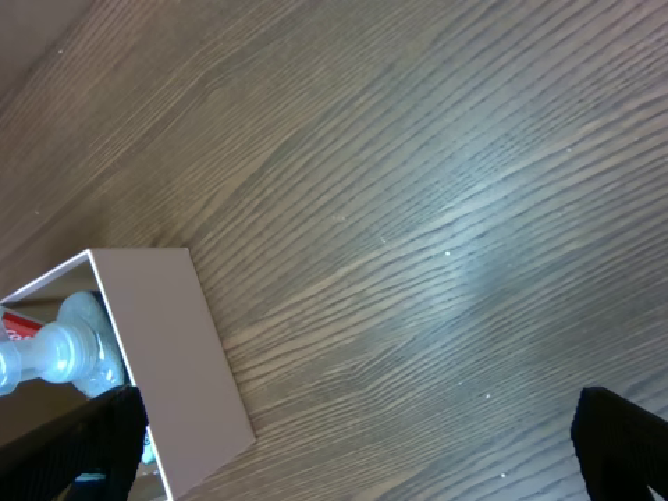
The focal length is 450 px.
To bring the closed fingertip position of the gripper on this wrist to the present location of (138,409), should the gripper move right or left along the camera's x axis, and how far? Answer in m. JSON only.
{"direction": "left", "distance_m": 0.045}

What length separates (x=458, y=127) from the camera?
1.084ft

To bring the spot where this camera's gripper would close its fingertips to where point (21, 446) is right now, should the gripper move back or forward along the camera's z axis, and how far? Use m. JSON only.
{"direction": "back", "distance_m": 0.026}

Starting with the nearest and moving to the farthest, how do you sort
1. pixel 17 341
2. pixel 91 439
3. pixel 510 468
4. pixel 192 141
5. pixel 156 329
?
1. pixel 91 439
2. pixel 17 341
3. pixel 510 468
4. pixel 156 329
5. pixel 192 141

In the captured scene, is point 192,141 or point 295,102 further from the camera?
point 192,141

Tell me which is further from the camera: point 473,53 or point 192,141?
point 192,141

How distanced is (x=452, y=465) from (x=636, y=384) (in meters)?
0.14

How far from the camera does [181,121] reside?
43.1 cm

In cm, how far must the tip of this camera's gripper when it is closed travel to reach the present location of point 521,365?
25.8

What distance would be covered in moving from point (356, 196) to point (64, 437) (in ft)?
1.00

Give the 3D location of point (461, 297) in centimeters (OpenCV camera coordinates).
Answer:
(9.4, 3.4, 33.0)

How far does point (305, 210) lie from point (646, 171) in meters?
0.25

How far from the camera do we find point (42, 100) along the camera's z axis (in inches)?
19.94

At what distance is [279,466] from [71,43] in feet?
1.57

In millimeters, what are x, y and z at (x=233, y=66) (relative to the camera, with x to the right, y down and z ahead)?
(-90, -166, 409)

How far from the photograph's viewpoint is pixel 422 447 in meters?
0.34

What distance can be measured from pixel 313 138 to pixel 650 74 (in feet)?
0.80

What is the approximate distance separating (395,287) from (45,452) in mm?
295

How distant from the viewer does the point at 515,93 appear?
1.032 feet

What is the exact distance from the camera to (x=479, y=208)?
32.5 cm

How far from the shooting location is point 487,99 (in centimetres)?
32.2

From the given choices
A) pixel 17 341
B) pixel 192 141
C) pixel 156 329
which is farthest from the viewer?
pixel 192 141

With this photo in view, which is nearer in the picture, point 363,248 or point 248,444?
point 363,248

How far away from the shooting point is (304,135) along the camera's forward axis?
38.0 centimetres

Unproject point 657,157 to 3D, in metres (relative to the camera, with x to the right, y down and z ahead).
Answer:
(0.209, -0.060, 0.281)

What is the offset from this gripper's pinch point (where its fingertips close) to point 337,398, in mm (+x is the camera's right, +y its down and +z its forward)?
(0, 86, 274)

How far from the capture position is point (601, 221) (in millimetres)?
293
